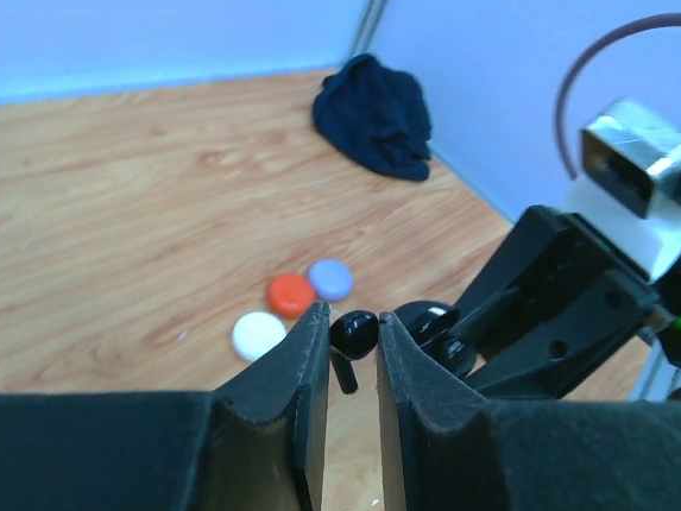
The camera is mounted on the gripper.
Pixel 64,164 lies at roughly 49.8cm from the camera.
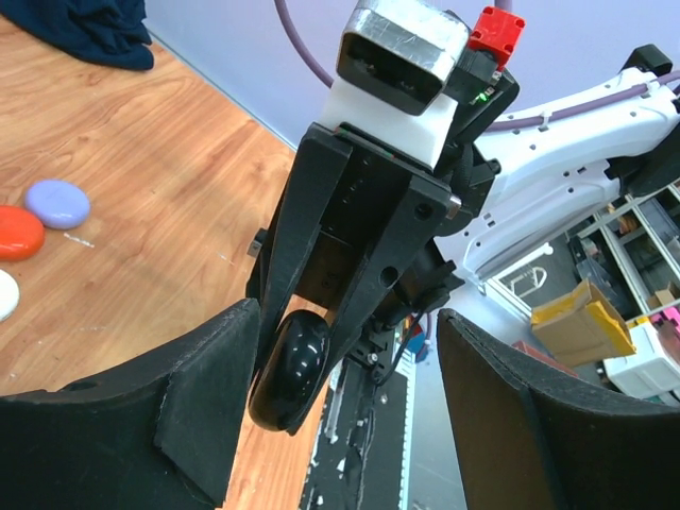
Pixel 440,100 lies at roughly 18.1cm from the camera.
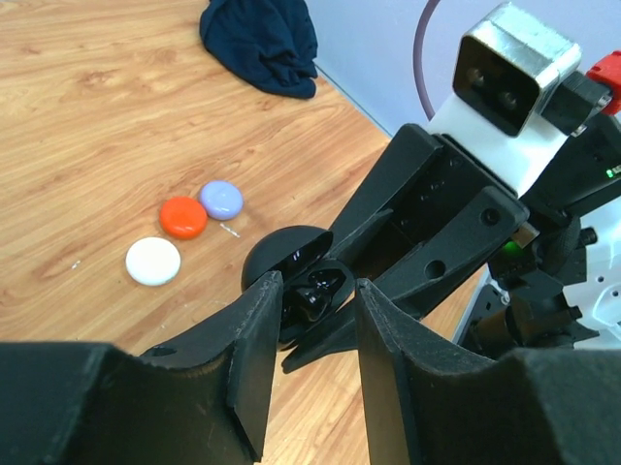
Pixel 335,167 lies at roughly 57.9cm from the camera.
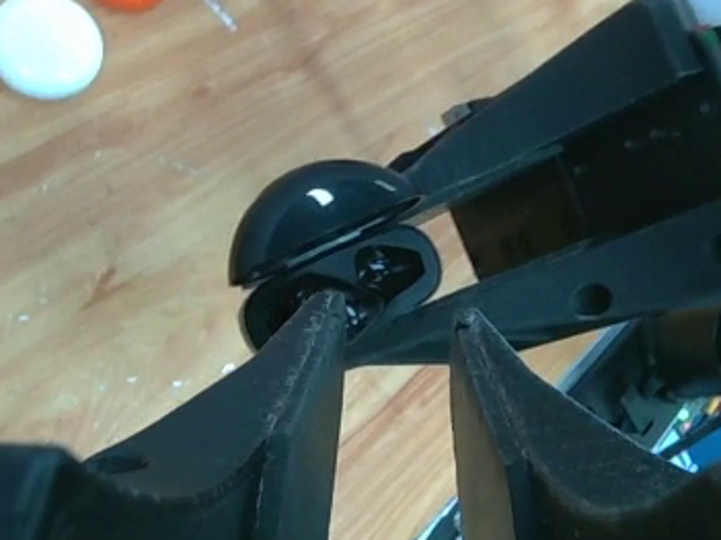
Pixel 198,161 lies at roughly 40.5cm from the camera.
